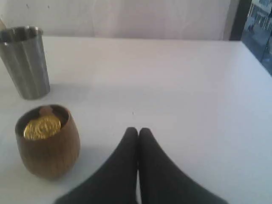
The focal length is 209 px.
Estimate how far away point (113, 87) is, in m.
0.449
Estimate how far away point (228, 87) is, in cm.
44.1
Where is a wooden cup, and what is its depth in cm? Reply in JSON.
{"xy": [47, 141], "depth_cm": 24.1}
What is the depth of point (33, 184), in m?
0.264
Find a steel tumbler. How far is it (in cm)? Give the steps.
Location: (24, 62)
Edges: (19, 27), (28, 99)
Apparent span = √((28 - 19)² + (99 - 27)²) = 73 px
Actual span ≈ 14.5 cm
Depth = focal length × actual span / apparent span = 209 × 14.5 / 73 = 41.5 cm
